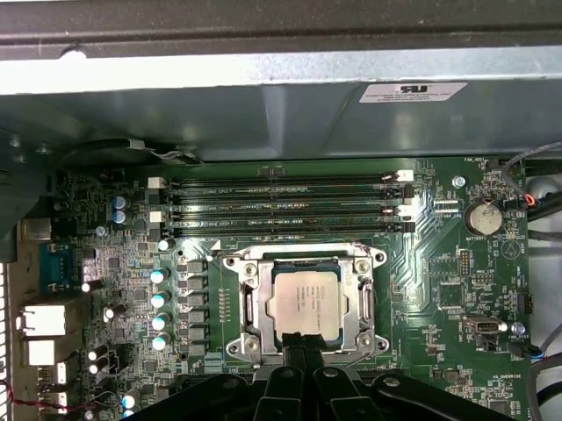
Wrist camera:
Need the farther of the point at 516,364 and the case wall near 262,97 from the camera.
point at 516,364
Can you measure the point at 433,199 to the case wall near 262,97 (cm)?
14.8
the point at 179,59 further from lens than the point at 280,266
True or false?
False
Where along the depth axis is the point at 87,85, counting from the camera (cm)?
7.2
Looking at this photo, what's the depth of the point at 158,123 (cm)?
15.1
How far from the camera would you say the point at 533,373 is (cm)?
20.5
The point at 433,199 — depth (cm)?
22.1
